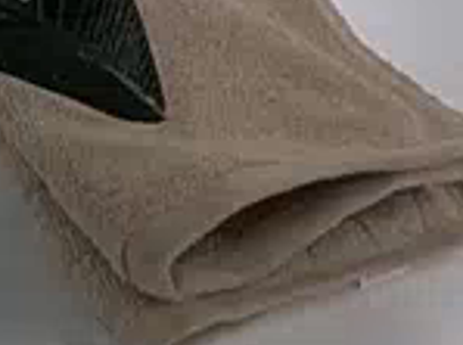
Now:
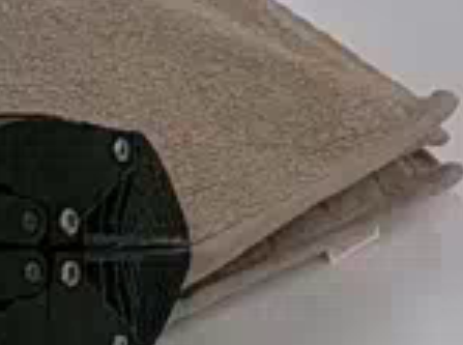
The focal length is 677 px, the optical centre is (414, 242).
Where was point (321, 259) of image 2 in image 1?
[353, 285]
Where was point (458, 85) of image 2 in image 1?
out of view
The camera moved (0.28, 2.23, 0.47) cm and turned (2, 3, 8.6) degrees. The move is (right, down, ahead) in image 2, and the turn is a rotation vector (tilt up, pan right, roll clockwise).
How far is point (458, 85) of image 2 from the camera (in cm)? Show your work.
Same point in image 1: out of view, so can't triangulate
Depth by eye ≈ 36.9 cm
